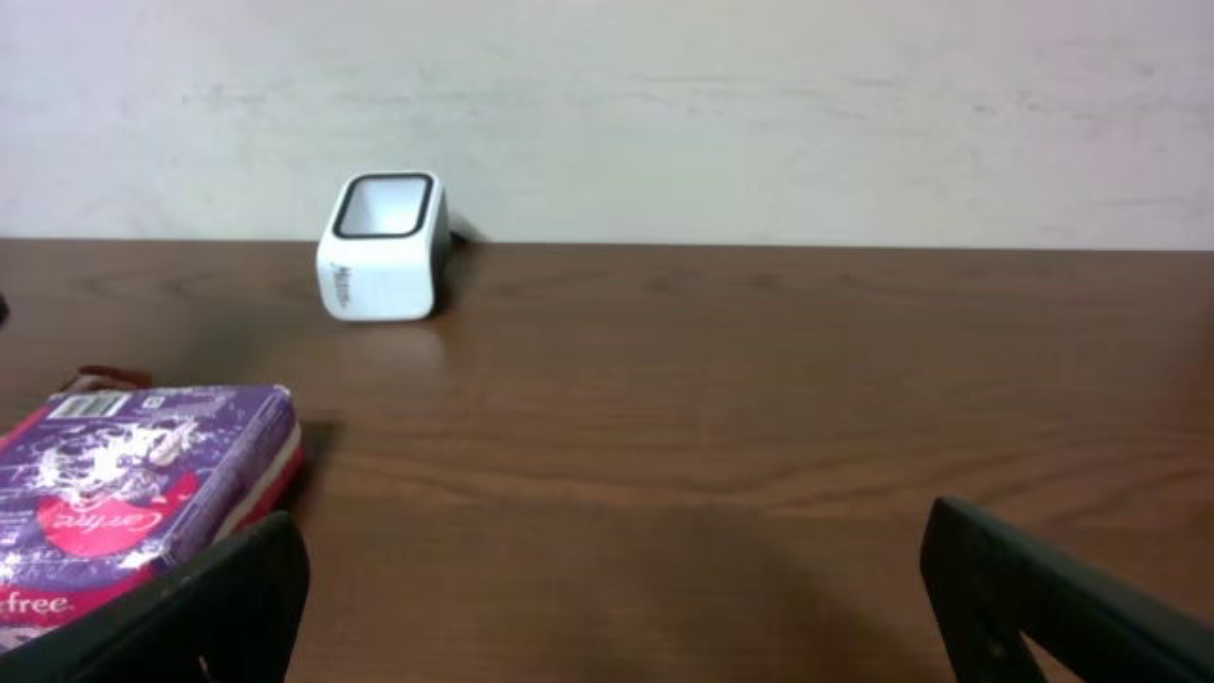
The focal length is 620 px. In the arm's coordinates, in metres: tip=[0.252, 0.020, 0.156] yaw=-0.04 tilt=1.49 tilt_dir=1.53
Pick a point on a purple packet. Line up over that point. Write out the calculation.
Purple packet: pixel (131, 496)
Going straight down, the gripper lands: below the image
Gap right in the image ~ -0.200 m
Gap up in the image ~ 0.122 m
Image right, in the arm's axes = (cos(yaw), sin(yaw)) = (cos(-0.04), sin(-0.04)) = (0.999, -0.040)
Image up, in the arm's axes = (-sin(yaw), cos(yaw)) = (0.040, 0.999)
Move = gap right * image right + gap up * image up = -0.200 * (0.999, -0.040) + 0.122 * (0.040, 0.999) = (-0.195, 0.130) m
Target = tip + move = (0.252, 0.020) + (-0.195, 0.130) = (0.057, 0.150) m
Distance to move = sqrt((-0.195)**2 + 0.130**2) = 0.234 m
Lined up before moving (within 0.02 m)? 0.234 >= 0.02, so no
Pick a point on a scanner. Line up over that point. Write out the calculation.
Scanner: pixel (386, 247)
Going straight down, the gripper lands: below the image
Gap right in the image ~ -0.168 m
Gap up in the image ~ 0.372 m
Image right, in the arm's axes = (cos(yaw), sin(yaw)) = (cos(-0.04), sin(-0.04)) = (0.999, -0.040)
Image up, in the arm's axes = (-sin(yaw), cos(yaw)) = (0.040, 0.999)
Move = gap right * image right + gap up * image up = -0.168 * (0.999, -0.040) + 0.372 * (0.040, 0.999) = (-0.153, 0.378) m
Target = tip + move = (0.252, 0.020) + (-0.153, 0.378) = (0.099, 0.398) m
Distance to move = sqrt((-0.153)**2 + 0.378**2) = 0.408 m
Lined up before moving (within 0.02 m)? 0.408 >= 0.02, so no
